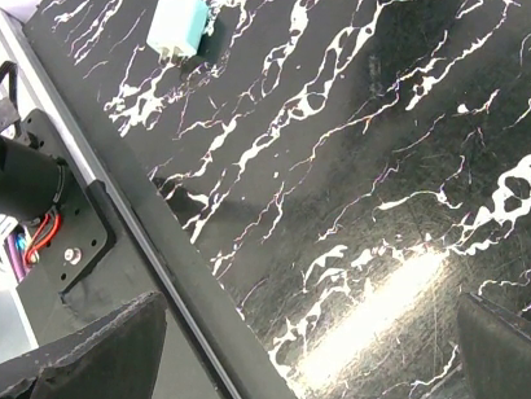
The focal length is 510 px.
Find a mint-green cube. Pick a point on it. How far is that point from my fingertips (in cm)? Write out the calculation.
Where the fingertips would meet: at (308, 306), depth ~ 14.9 cm
Mint-green cube: at (180, 23), depth ~ 41.2 cm
Ahead = object depth - fingertip depth = 41.2 - 14.9 = 26.3 cm
Right of the fingertips ~ -10.8 cm
Down from the fingertips ~ -19.6 cm
Straight-line distance = sqrt(ahead**2 + right**2 + down**2) = sqrt(26.3**2 + (-10.8)**2 + (-19.6)**2) = 34.5 cm
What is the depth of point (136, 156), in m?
0.431
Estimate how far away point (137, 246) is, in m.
0.404
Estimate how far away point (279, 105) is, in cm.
37.6
